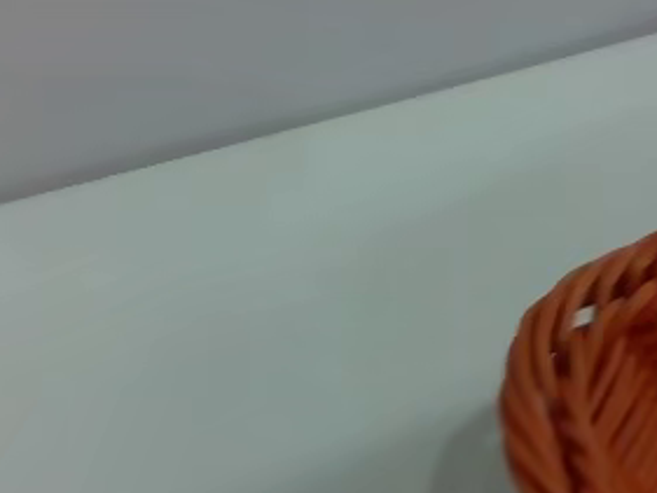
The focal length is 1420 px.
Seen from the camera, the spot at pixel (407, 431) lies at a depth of 14.4 inches.
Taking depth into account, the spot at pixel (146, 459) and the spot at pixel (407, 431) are 2.7 inches apart.
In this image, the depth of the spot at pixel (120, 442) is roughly 14.7 inches.
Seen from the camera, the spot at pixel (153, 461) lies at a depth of 14.5 inches.
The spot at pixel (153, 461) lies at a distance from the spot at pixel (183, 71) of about 5.1 inches.
